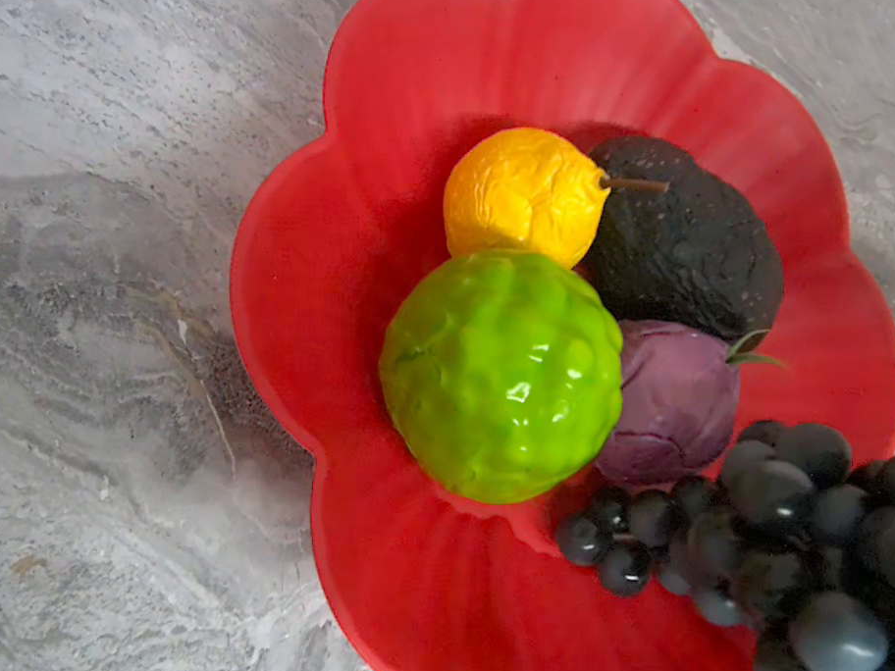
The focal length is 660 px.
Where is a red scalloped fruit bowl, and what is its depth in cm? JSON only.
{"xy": [488, 626], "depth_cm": 20.6}
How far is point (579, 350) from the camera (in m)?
0.181
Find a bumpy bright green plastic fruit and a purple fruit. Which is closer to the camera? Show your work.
Bumpy bright green plastic fruit: pixel (500, 356), depth: about 17.9 cm
Purple fruit: pixel (670, 434), depth: about 21.5 cm
Comparison: 17.9 < 21.5
Closer: bumpy bright green plastic fruit
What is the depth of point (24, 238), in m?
0.204
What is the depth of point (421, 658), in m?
0.182
